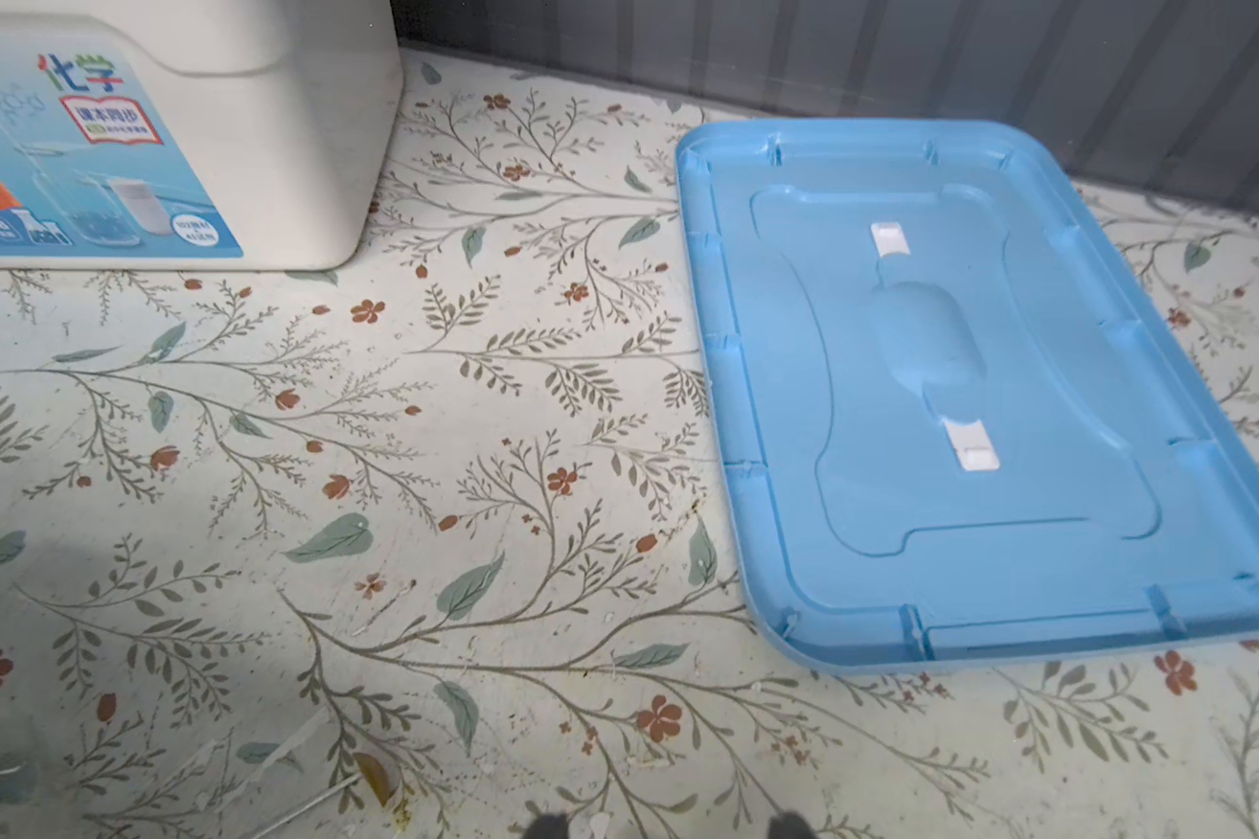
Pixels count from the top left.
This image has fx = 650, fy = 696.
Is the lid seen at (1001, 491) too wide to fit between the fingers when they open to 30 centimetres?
No.

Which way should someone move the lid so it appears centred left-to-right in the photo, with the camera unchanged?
Left.

